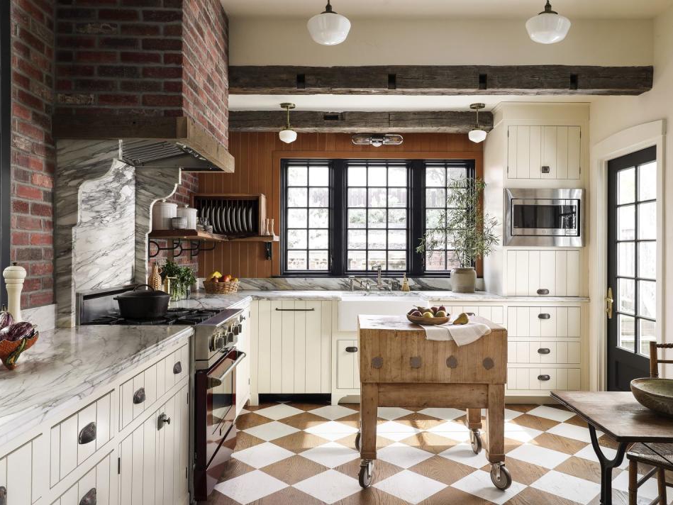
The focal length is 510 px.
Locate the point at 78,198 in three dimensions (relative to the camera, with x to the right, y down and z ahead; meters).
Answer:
(-1.35, -0.28, 2.65)

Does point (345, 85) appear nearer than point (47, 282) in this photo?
No

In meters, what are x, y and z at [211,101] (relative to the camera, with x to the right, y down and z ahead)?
(-0.79, -0.96, 3.22)

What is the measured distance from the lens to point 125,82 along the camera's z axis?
2.66m

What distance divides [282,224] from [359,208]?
85cm

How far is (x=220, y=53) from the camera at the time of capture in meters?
3.43

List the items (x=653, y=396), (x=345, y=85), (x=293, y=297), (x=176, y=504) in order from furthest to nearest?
(x=293, y=297) → (x=345, y=85) → (x=176, y=504) → (x=653, y=396)

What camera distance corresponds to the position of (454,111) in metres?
5.01

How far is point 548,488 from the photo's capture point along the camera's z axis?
2911mm

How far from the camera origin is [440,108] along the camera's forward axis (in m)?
4.92

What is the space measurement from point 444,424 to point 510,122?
2801 millimetres

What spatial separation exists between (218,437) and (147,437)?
35.4 inches

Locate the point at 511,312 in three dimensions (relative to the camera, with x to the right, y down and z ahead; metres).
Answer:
(1.61, 0.55, 4.65)

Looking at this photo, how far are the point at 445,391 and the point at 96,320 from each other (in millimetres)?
2018

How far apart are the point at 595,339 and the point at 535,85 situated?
7.67ft

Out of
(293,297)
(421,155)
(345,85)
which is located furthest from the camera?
(421,155)

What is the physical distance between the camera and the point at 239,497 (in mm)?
2814

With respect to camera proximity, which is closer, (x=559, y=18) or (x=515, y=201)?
(x=559, y=18)

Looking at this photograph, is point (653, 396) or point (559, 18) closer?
point (653, 396)

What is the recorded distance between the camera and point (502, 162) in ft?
15.7

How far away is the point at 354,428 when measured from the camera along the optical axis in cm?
397

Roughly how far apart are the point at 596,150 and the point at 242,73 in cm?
317

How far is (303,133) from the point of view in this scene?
540cm
